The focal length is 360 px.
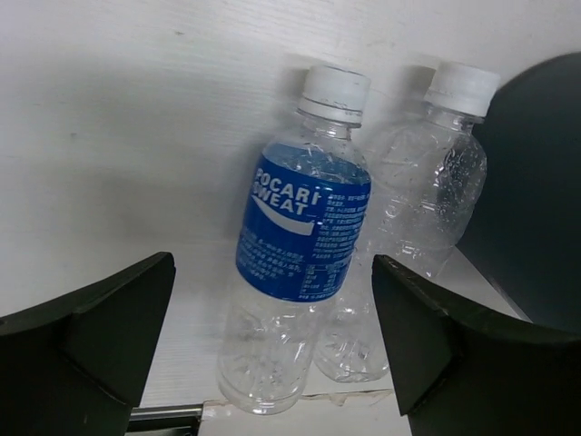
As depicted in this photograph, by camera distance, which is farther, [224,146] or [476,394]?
[224,146]

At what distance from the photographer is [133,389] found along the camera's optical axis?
113 mm

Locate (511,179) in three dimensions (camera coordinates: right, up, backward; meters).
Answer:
(0.124, 0.023, -0.192)

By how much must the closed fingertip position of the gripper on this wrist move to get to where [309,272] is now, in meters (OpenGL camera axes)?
(0.018, -0.008, -0.027)

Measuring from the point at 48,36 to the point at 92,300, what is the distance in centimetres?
13.2

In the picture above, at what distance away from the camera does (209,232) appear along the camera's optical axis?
226 mm

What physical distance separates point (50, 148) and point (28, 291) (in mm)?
97

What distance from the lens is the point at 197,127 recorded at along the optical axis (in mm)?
191

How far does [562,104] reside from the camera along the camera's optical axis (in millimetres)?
178

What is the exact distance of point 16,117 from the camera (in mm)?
169

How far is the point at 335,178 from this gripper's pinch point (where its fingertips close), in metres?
0.049

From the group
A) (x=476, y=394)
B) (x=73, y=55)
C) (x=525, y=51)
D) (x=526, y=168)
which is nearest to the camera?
(x=476, y=394)

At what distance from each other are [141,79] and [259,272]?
0.365ft

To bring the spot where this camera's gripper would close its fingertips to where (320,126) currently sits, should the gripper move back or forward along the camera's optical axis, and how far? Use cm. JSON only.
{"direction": "forward", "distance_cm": 2.3}

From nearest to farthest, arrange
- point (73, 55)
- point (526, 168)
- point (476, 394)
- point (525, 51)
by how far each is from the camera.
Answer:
point (476, 394) → point (73, 55) → point (526, 168) → point (525, 51)

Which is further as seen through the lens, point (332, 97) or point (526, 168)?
point (526, 168)

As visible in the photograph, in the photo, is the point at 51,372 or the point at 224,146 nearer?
the point at 51,372

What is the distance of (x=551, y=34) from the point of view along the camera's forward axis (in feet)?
0.681

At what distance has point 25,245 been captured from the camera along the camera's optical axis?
7.98 inches

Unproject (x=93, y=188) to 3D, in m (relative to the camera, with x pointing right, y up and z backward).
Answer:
(-0.105, 0.018, -0.195)

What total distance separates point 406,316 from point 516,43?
0.192m

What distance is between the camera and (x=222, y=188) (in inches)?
8.36

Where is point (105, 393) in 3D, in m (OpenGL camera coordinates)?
(-0.048, -0.047, -0.096)

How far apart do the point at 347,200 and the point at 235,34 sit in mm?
97

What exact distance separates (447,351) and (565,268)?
126 mm

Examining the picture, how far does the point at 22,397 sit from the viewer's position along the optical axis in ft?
0.218

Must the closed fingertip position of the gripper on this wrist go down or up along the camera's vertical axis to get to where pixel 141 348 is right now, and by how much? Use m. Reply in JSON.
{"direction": "down", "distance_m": 0.026}
